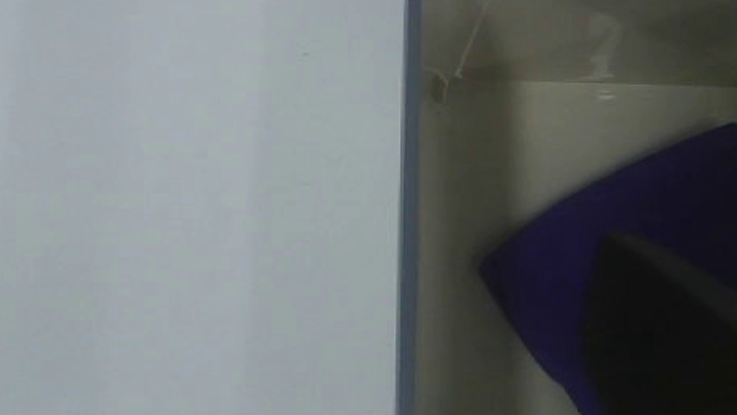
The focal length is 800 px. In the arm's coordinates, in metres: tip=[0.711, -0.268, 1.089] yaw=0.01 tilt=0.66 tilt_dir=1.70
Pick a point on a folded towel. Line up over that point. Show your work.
Folded towel: at (654, 221)
Where the gripper would land: (312, 319)
Error right in the image ≈ 0.186 m
Error up in the image ≈ 0.050 m
Image right, in the arm's axes = (cos(yaw), sin(yaw)) = (cos(0.01), sin(0.01)) = (1.000, 0.010)
Image up, in the arm's axes = (-sin(yaw), cos(yaw)) = (-0.010, 1.000)
Move = error right · image right + error up · image up = 0.186 · (1.000, 0.010) + 0.050 · (-0.010, 1.000) = (0.185, 0.052) m
Goal = tip + move = (0.711, -0.268) + (0.185, 0.052) = (0.896, -0.216) m
Distance to move = √(0.185² + 0.052²) = 0.192 m
Already lined up (within 0.02 m)? 0.192 ≥ 0.02, so no
